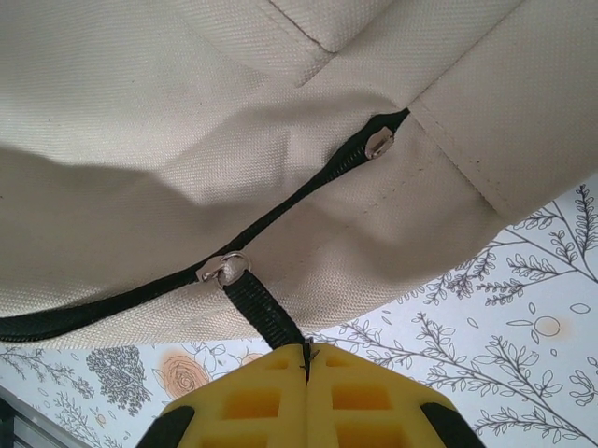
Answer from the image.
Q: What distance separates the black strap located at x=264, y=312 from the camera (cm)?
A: about 9.7 cm
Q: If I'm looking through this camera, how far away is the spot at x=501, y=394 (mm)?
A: about 161 mm
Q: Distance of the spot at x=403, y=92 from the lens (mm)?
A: about 109 mm
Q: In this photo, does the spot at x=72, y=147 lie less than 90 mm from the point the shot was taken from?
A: no
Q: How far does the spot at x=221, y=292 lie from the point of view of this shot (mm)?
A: about 102 mm
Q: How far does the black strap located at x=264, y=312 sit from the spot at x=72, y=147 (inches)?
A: about 4.0 in
